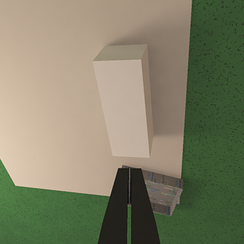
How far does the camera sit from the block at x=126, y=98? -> The block at x=126, y=98 lies at roughly 12.5 inches from the camera.
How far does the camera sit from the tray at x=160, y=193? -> The tray at x=160, y=193 lies at roughly 19.7 inches from the camera.
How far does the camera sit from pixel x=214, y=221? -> Pixel x=214, y=221 lies at roughly 20.7 inches from the camera.
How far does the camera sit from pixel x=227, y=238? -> Pixel x=227, y=238 lies at roughly 21.9 inches from the camera.
